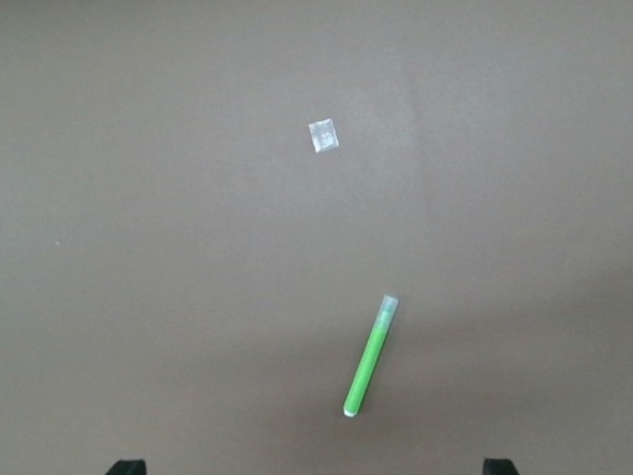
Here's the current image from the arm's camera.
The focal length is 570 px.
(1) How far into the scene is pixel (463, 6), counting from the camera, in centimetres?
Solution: 53.3 centimetres
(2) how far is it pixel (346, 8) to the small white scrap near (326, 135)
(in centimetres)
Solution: 12.1 centimetres
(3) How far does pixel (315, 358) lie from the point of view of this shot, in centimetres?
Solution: 57.6 centimetres
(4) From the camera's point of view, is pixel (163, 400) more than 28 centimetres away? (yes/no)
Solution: yes
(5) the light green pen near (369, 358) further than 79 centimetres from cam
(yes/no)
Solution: no
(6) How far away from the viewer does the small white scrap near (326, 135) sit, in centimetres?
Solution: 55.8 centimetres
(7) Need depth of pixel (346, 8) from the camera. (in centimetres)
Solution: 54.6 centimetres
